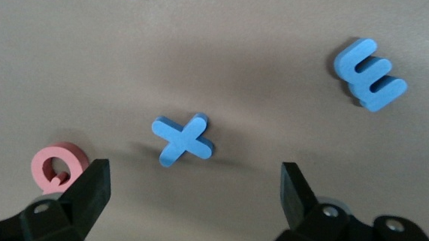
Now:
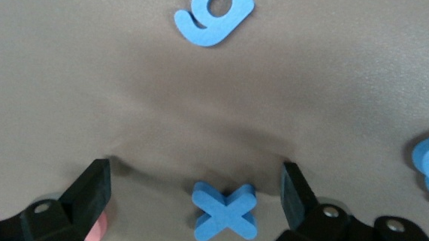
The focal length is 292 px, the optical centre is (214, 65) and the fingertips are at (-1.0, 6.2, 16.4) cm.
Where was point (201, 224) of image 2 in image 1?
[164, 151]
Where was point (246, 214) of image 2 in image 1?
[199, 137]
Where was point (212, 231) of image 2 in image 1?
[174, 156]
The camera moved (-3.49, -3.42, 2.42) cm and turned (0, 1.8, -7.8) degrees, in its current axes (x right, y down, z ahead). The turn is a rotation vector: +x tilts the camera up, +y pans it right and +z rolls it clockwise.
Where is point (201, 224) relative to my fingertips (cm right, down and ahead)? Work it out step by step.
Match in image 1: (164, 151)
Lens distortion: small
With the camera's turn undone = (164, 151) rotated by (0, -1.8, 7.8) degrees = (143, 143)
Parallax in y = 143 - 224 = -81 px
Pixels from centre = 143 - 65 = 78 px
Depth = (focal length × move down - pixels from centre × move ahead) / parallax = (292 × (-3.42) - 78 × 2.42) / (-81) = (-998.64 - 188.76) / (-81) = -1187.4 / (-81) = 14.7 cm
Right of the camera = (x - centre x) × depth / focal length = (201 - 214) × 14.7 / 292 = -0.7 cm
Down from the camera = (y - centre y) × depth / focal length = (224 - 65) × 14.7 / 292 = 8.0 cm
From the fingertips = (right, down, depth) - fingertips = (-0.7, 8.0, 14.7) - (-1.0, 6.2, 16.4) = (0.3, 1.8, -1.7) cm
Would closing now pinch that exact spot? maybe
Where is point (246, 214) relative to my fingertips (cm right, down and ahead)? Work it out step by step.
Match in image 1: (199, 137)
Lens distortion: small
With the camera's turn undone = (199, 137) rotated by (0, -1.8, 7.8) degrees = (180, 134)
Parallax in y = 134 - 214 = -80 px
Pixels from centre = 134 - 65 = 69 px
Depth = (focal length × move down - pixels from centre × move ahead) / parallax = (292 × (-3.42) - 69 × 2.42) / (-80) = (-998.64 - 166.98) / (-80) = -1165.62 / (-80) = 14.6 cm
Right of the camera = (x - centre x) × depth / focal length = (246 - 214) × 14.6 / 292 = 1.6 cm
Down from the camera = (y - centre y) × depth / focal length = (214 - 65) × 14.6 / 292 = 7.5 cm
From the fingertips = (right, down, depth) - fingertips = (1.6, 7.5, 14.6) - (-1.0, 6.2, 16.4) = (2.6, 1.3, -1.8) cm
Would closing now pinch that exact spot? maybe
